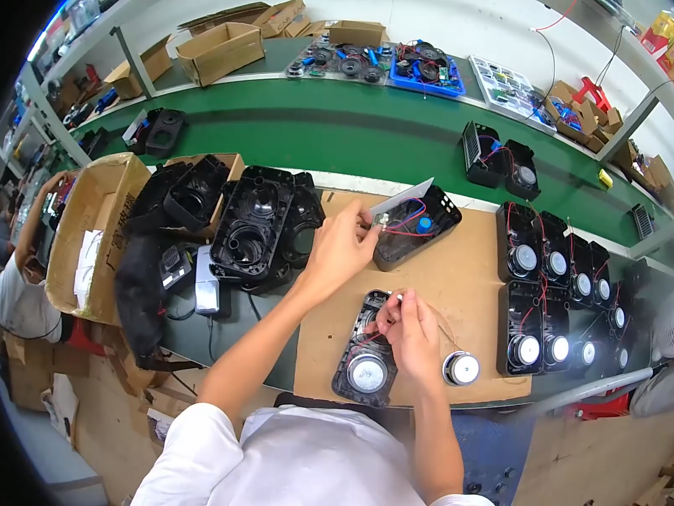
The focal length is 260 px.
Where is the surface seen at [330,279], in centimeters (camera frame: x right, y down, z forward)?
(-0.8, 3.1, 30.4)

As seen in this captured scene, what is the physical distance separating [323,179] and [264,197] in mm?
162

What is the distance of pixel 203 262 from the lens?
16.77 inches

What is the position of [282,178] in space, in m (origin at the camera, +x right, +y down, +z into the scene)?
(-0.097, -0.128, 0.432)

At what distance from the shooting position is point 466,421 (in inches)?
31.53

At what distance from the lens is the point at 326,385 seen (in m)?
0.39

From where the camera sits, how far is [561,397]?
0.944ft

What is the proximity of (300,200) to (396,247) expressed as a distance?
0.21 m

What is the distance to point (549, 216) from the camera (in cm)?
45.6

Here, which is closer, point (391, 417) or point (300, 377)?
point (300, 377)

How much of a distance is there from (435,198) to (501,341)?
0.30 meters

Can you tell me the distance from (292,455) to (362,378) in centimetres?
15.7

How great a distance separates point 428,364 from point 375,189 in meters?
0.38

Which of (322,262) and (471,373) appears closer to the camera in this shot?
(322,262)

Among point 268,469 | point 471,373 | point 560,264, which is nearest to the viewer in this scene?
point 268,469

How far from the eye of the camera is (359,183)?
0.54 meters

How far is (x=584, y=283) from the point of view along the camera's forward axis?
37.6 cm

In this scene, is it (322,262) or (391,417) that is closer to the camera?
(322,262)

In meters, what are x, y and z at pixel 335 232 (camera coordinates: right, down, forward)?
(-0.002, -0.025, 0.317)

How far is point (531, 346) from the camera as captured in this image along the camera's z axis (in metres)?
0.34

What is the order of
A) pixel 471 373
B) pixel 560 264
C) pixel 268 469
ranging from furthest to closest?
pixel 560 264 > pixel 471 373 > pixel 268 469

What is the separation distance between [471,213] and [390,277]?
9.38 inches

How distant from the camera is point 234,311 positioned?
1.509ft
